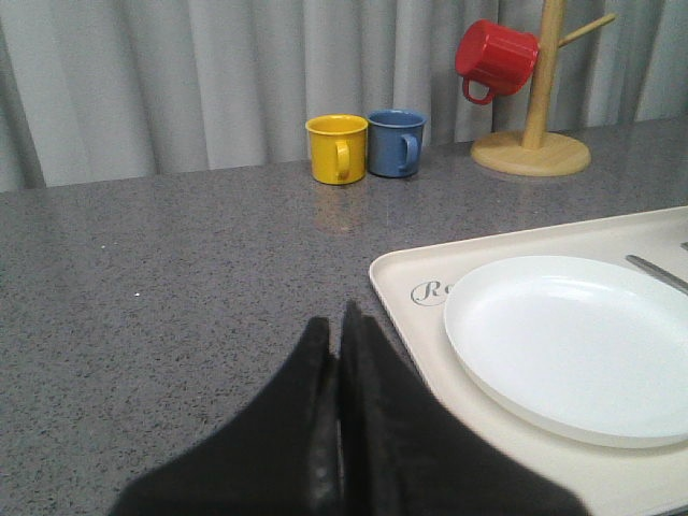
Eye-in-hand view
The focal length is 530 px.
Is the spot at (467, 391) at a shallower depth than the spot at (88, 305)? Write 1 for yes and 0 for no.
1
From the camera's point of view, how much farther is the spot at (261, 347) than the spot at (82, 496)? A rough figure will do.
The gap is 10 centimeters.
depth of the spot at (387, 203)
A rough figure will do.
About 59 centimeters from the camera.
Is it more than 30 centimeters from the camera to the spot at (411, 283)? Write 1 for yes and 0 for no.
1
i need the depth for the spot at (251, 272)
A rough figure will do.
I'd say 47 centimeters.
